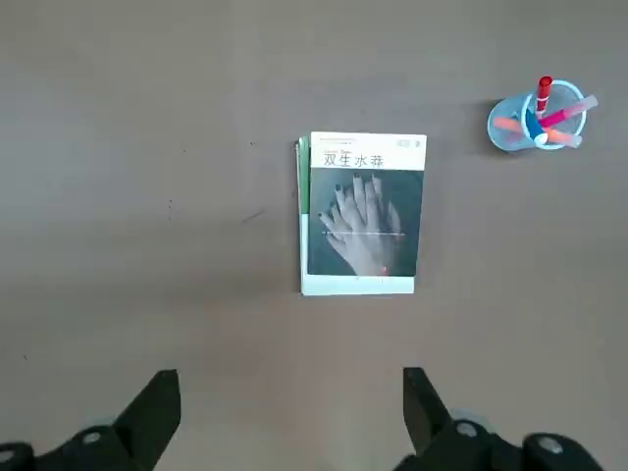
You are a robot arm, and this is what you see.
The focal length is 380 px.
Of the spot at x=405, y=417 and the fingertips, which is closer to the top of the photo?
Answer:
the fingertips
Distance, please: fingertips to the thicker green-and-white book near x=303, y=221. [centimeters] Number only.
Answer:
42.5
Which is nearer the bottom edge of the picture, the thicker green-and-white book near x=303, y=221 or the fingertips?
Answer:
the fingertips
